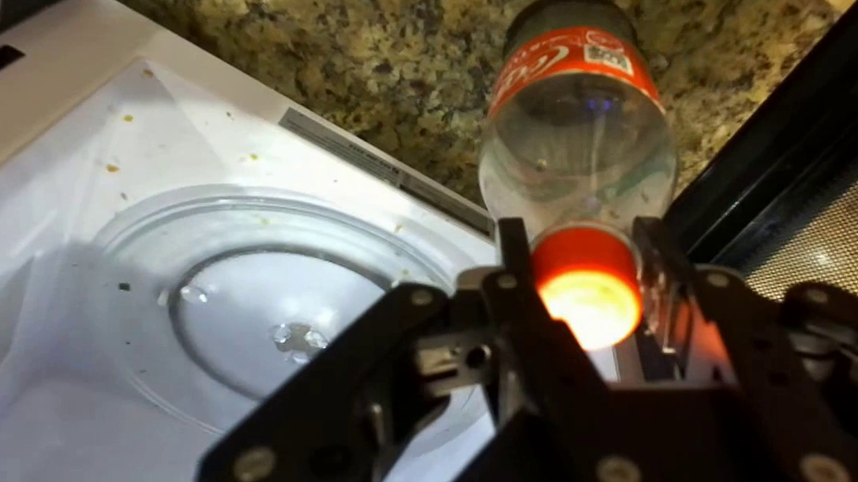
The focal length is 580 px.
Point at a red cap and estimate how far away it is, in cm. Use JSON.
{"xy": [581, 257], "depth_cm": 15.7}
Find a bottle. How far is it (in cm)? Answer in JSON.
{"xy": [578, 162], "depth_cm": 19.6}
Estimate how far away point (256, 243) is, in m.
0.357
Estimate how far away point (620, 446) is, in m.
0.073
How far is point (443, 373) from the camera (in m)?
0.119
